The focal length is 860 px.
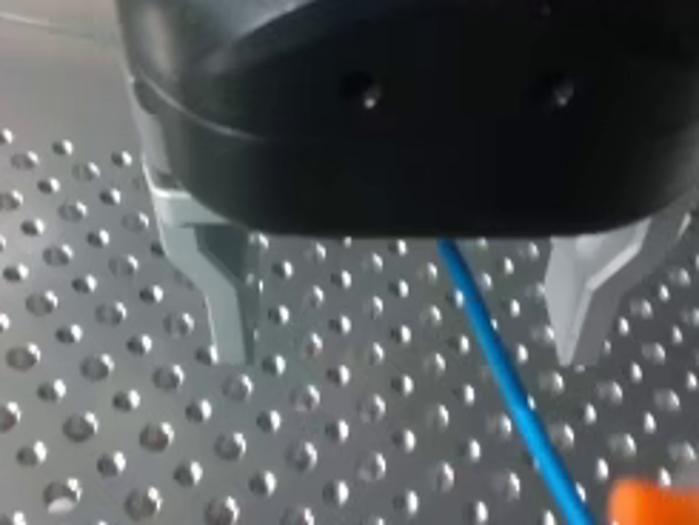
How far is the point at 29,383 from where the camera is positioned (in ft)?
0.777

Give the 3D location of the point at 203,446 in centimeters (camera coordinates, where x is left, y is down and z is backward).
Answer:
(4.0, 5.0, -23.5)

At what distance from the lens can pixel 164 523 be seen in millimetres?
217

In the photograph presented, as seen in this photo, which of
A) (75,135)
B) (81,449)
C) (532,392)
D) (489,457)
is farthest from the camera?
(75,135)

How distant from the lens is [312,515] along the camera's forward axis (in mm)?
228

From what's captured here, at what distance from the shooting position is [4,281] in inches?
10.21

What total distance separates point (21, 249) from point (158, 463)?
0.284 ft

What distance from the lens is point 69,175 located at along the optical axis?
296mm

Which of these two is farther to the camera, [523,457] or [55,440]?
[523,457]

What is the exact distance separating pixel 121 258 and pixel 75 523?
0.301ft

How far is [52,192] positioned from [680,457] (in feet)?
0.719

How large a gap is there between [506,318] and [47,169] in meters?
0.164

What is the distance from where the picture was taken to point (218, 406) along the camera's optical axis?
0.245 m

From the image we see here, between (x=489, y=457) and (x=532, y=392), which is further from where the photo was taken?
(x=532, y=392)

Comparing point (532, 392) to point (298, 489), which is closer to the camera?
point (298, 489)

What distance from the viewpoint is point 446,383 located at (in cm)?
26.9

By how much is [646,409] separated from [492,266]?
0.234ft

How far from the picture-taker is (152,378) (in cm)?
24.7

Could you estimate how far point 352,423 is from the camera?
250 mm

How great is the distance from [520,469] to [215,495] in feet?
0.294

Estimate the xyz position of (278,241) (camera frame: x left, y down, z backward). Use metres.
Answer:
(0.024, -0.007, -0.296)

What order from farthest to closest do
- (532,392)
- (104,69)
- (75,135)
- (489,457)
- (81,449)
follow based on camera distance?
1. (104,69)
2. (75,135)
3. (532,392)
4. (489,457)
5. (81,449)

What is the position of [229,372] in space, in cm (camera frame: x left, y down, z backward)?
(3.5, 3.2, -25.4)
